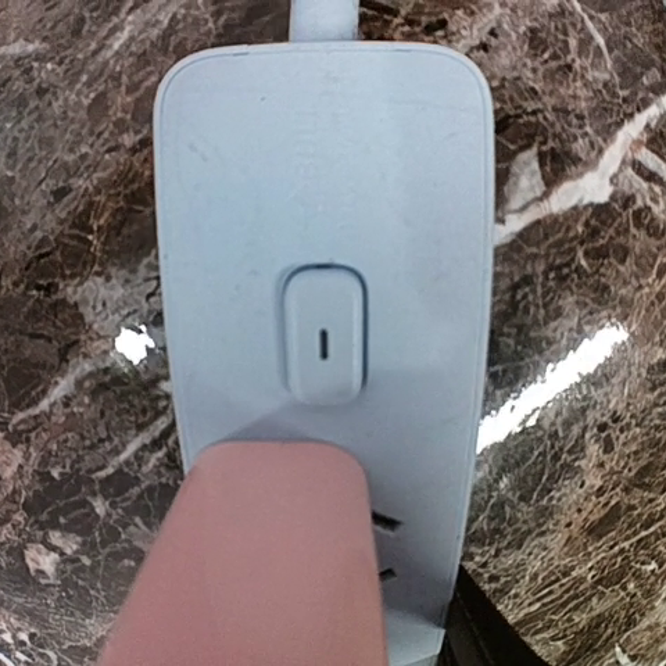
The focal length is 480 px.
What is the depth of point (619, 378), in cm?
9.7
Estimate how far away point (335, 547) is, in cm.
4.8
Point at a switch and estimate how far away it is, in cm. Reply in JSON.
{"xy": [325, 308], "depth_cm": 5.9}
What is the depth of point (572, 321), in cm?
9.3
